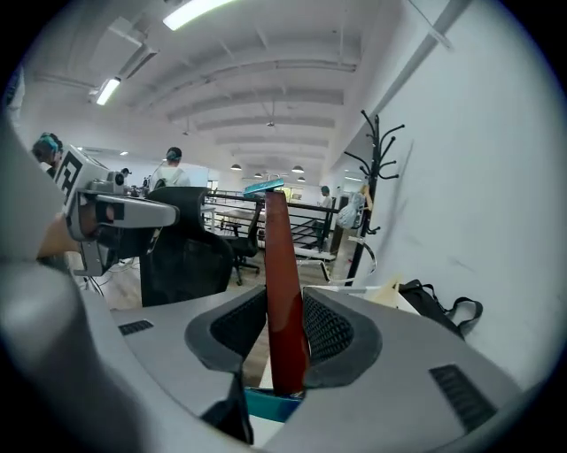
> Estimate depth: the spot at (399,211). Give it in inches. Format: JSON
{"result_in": 26.2}
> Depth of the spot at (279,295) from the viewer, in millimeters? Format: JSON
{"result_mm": 106}
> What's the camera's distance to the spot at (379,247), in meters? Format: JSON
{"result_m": 0.834}
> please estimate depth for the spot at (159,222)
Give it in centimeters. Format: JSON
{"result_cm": 12.1}
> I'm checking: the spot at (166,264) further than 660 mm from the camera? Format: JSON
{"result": false}
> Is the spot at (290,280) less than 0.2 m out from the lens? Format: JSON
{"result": true}
